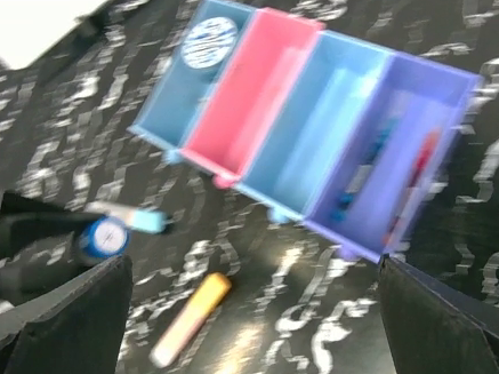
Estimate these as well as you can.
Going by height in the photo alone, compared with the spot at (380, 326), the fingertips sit higher.
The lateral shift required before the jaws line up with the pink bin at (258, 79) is 0.5 cm to the right.
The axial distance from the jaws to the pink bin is 34.3 cm.
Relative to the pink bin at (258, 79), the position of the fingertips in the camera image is lower.
